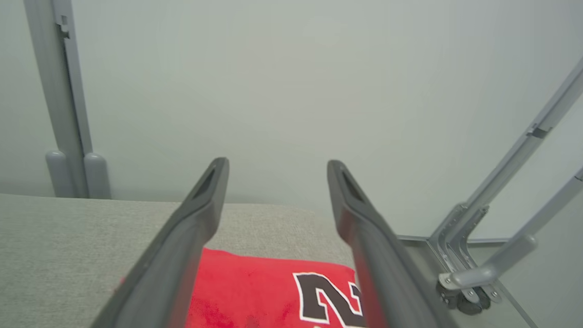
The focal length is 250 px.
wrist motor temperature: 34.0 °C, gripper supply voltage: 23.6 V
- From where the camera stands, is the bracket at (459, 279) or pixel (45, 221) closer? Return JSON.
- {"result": "pixel (45, 221)"}
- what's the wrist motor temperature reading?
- the wrist motor is reading 34.0 °C.
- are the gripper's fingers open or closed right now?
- the gripper's fingers are open, with a gap between them.
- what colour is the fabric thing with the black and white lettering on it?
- red
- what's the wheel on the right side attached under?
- the metal frame
